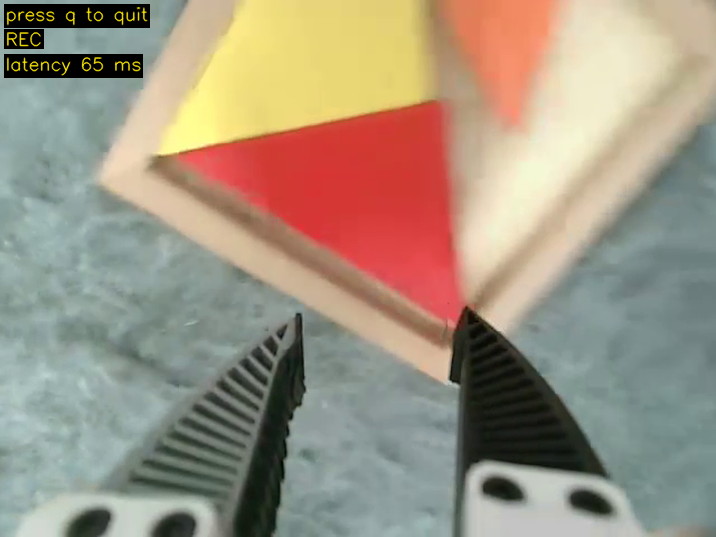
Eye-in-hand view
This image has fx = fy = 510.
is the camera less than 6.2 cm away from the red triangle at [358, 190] No.
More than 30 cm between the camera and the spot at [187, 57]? No.
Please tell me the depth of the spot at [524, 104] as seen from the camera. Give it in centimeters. 12.6 cm.
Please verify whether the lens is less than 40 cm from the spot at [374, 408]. Yes.
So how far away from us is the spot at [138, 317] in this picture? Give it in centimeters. 15.5 cm.
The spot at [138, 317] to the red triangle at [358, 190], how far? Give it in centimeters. 7.9 cm.
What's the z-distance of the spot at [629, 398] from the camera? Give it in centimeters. 17.0 cm.
